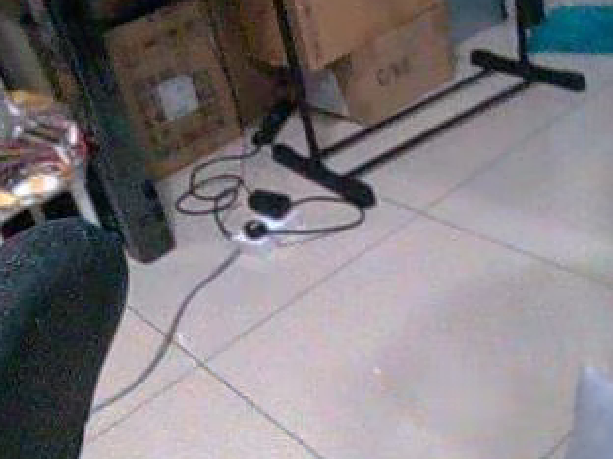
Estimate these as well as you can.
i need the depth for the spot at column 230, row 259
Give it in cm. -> The spot at column 230, row 259 sits about 159.2 centimeters away.
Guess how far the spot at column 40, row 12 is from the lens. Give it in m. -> Somewhere near 1.386 meters.
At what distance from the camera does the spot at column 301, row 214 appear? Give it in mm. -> Close to 1663 millimeters.
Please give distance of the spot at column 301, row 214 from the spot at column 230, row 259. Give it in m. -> Around 0.181 meters.
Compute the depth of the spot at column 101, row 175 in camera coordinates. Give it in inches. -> 61.7 inches from the camera.
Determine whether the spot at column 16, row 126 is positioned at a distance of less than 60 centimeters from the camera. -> no
